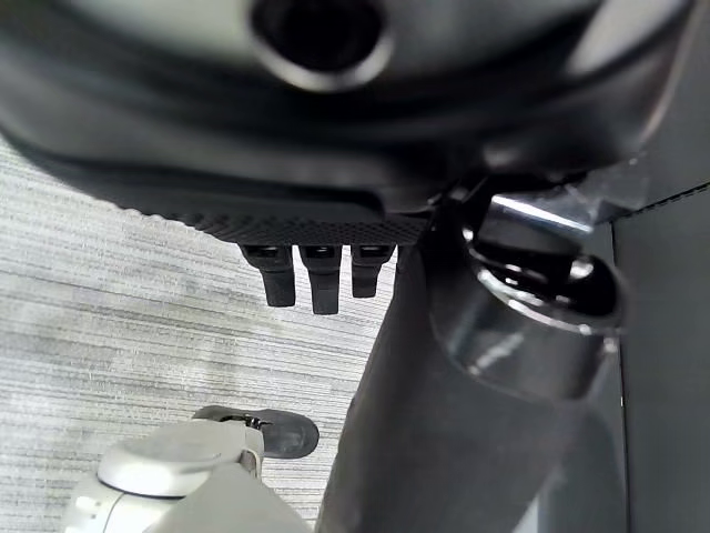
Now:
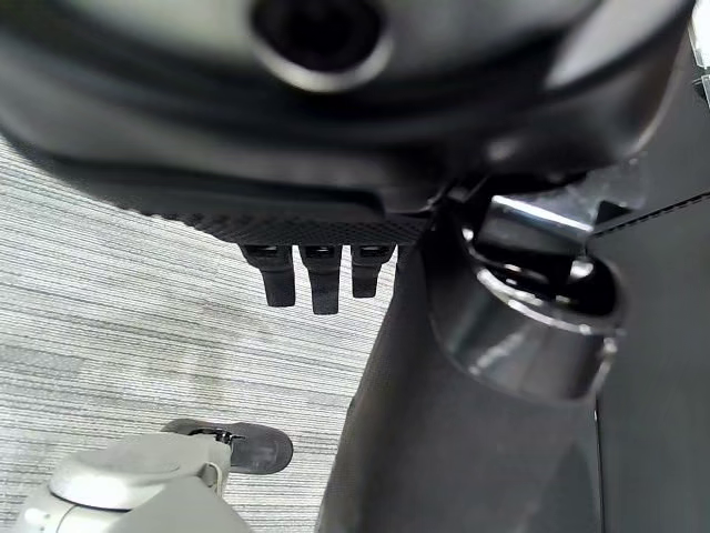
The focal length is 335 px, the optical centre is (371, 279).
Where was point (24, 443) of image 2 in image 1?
[62, 431]
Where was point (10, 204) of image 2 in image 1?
[37, 200]
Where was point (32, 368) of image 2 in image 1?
[67, 358]
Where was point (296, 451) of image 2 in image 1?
[322, 436]
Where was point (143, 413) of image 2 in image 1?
[175, 401]
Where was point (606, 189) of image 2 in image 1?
moved
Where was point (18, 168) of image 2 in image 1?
hidden
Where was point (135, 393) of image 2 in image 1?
[166, 381]
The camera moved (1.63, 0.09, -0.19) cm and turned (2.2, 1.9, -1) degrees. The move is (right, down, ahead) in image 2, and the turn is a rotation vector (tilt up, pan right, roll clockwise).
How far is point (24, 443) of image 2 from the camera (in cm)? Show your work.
Match in image 1: (62, 431)
Lens distortion: small
Without the rotation = (62, 431) rotated by (-2.2, -1.9, 1) degrees = (32, 446)
Parallax in x = 32 − 24 = 8 px, too small to triangulate
Depth by eye ≈ 41.0 cm
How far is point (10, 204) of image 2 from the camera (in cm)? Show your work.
Match in image 1: (37, 200)
Lens distortion: small
Without the rotation = (37, 200) rotated by (-2.2, -1.9, 1) degrees = (19, 205)
Parallax in x = 19 − 10 = 9 px, too small to triangulate
Depth by eye ≈ 45.0 cm
